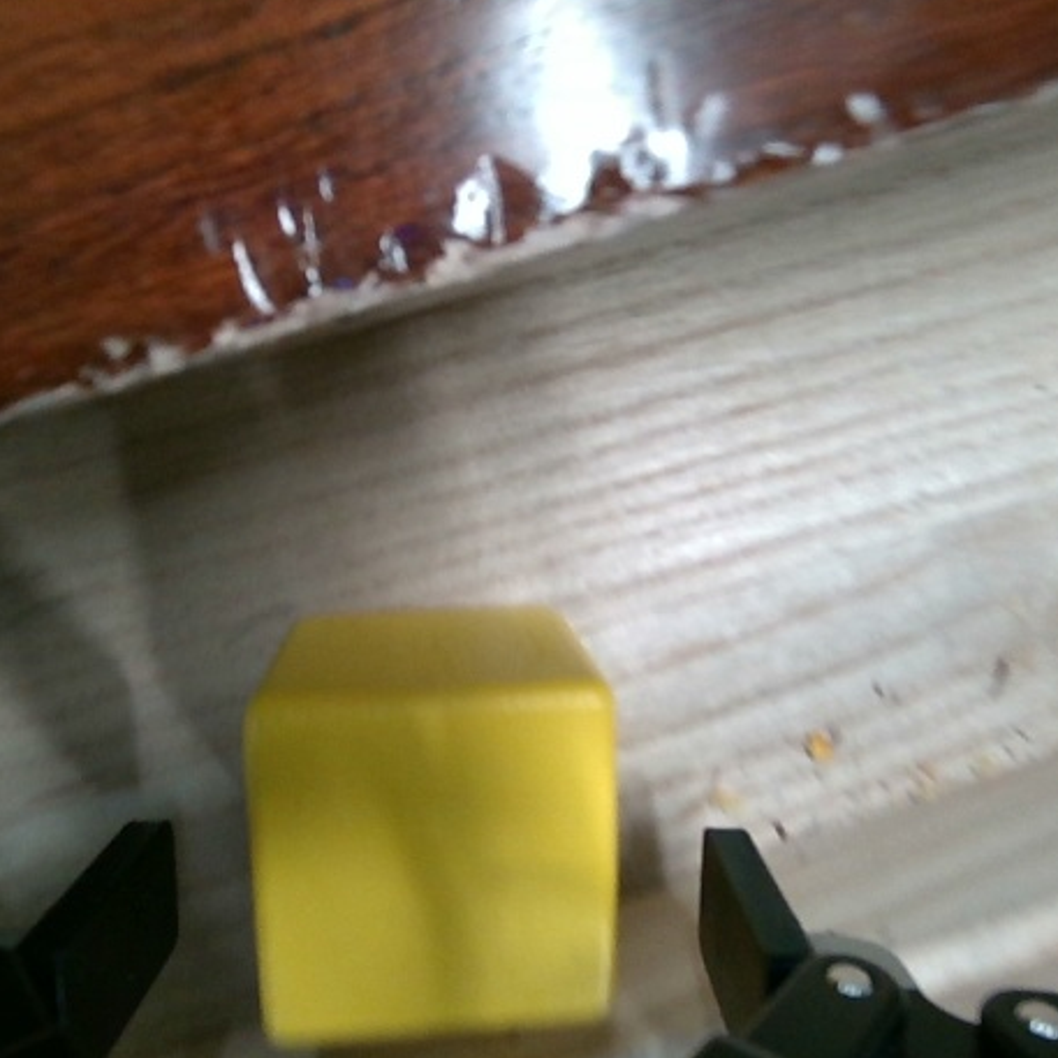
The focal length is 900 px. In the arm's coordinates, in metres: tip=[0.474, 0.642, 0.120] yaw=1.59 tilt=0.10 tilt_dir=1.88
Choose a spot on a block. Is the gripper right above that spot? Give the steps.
Block: pixel (434, 820)
Where the gripper would land: (446, 850)
Offset right in the image ≈ -0.003 m
Offset up in the image ≈ 0.024 m
Image right, in the arm's axes = (cos(yaw), sin(yaw)) = (cos(1.59), sin(1.59)) = (-0.019, 1.000)
Image up, in the arm's axes = (-sin(yaw), cos(yaw)) = (-1.000, -0.019)
Move = offset right * image right + offset up * image up = -0.003 * (-0.019, 1.000) + 0.024 * (-1.000, -0.019) = (-0.024, -0.003) m
Goal = tip + move = (0.474, 0.642) + (-0.024, -0.003) = (0.450, 0.639) m
Distance to move = sqrt((-0.024)^2 + (-0.003)^2) = 0.024 m
Lined up (within 0.02 m)? 0.024 >= 0.02, so no
